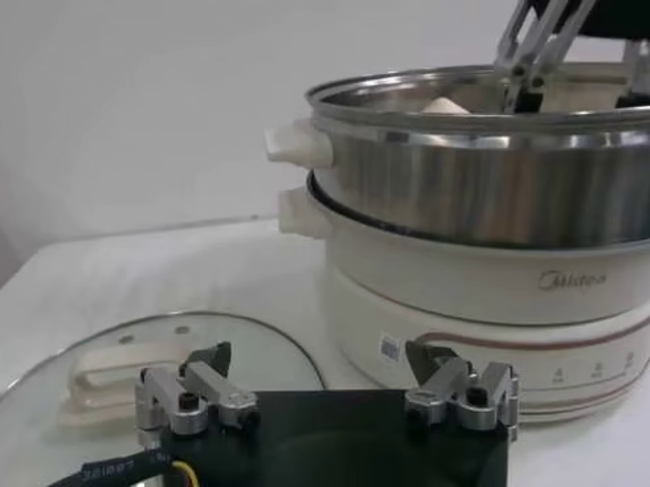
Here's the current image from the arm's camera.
How far away from the viewer does the surface at <152, 60> sit in inches?
Answer: 22.5
Which is the far one, the surface at <155, 213> or the surface at <430, 441>?
Answer: surface at <155, 213>
Checking: how far is the surface at <270, 62> from my camera right now in inches?
Answer: 23.5
